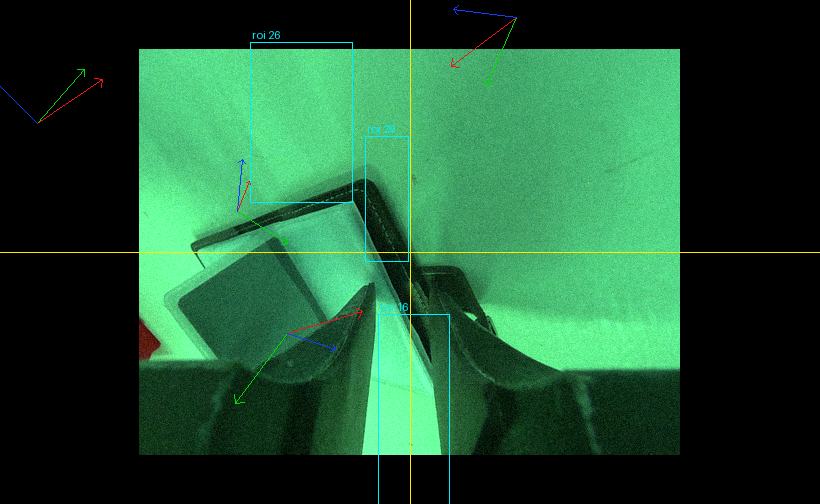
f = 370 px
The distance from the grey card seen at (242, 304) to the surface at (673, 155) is 16 cm.
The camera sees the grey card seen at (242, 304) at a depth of 16 cm.
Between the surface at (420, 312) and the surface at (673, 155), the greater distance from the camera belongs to the surface at (420, 312).
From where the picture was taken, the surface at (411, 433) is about 22 cm away.
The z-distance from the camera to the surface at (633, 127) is 9 cm.
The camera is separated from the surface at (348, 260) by 16 cm.
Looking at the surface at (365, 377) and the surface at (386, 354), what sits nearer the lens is the surface at (365, 377).
